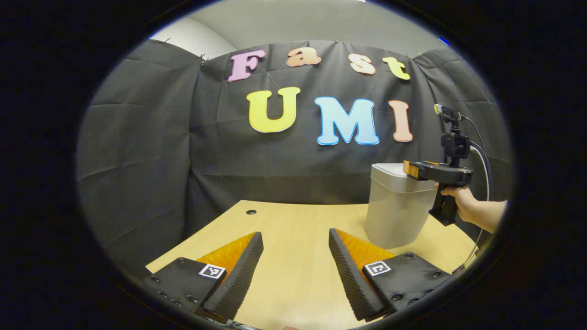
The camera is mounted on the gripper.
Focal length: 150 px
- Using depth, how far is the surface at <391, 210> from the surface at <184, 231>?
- 122.5 centimetres
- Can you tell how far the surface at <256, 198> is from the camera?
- 90.3 centimetres
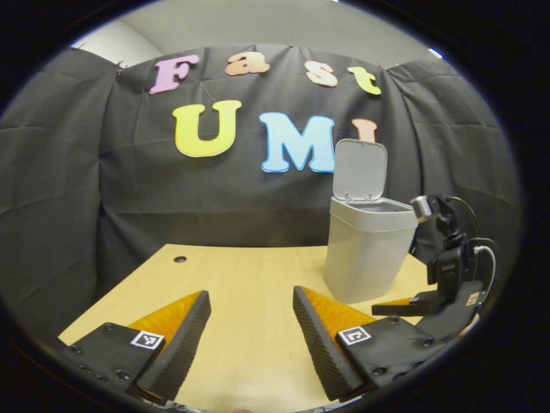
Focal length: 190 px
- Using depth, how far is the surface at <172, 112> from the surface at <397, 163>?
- 125.7 centimetres
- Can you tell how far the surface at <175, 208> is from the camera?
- 78.1 centimetres
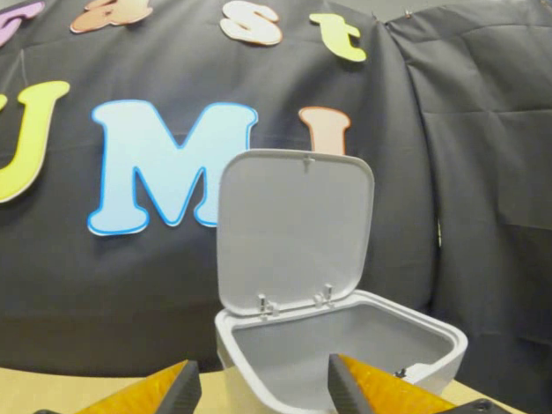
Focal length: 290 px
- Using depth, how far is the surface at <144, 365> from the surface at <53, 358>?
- 23.0 centimetres
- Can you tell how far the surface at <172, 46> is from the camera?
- 57.3 centimetres
